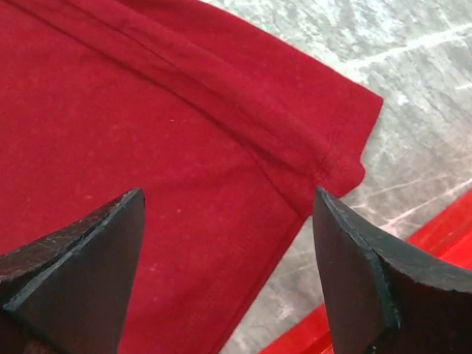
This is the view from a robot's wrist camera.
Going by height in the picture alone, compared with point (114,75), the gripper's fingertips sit lower.
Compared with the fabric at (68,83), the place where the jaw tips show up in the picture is lower.
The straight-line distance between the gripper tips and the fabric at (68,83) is 16.3 cm.
